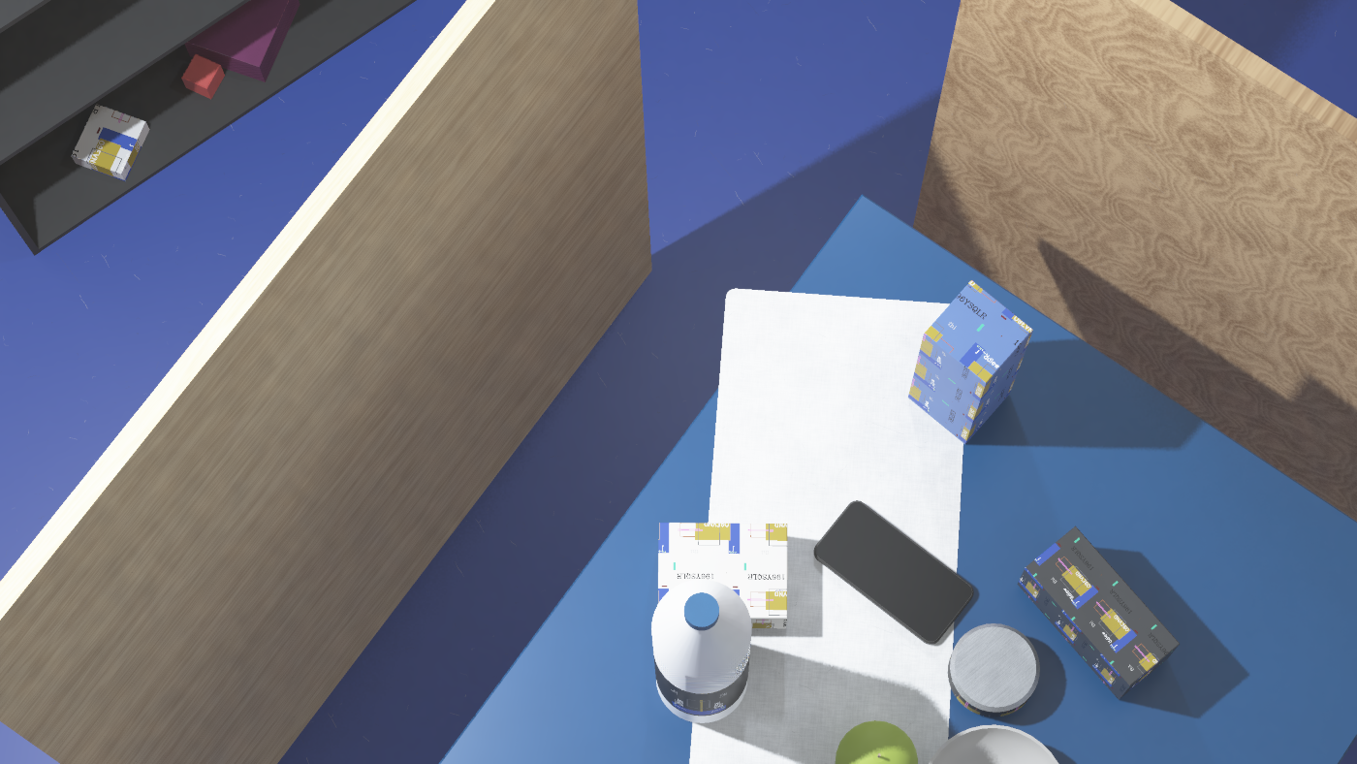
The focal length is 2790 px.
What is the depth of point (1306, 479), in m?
3.205
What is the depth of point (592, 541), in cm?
347.0
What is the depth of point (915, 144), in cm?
361.8
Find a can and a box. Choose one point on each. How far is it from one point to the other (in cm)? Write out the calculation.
Can: at (994, 670), depth ≈ 263.1 cm
Box: at (730, 563), depth ≈ 264.8 cm
Offset across the image ≈ 26.8 cm
Depth offset = 264.8 - 263.1 = 1.7 cm
Distance = √(offset across the image² + depth offset²) = √(26.8² + 1.7²) = 26.9 cm
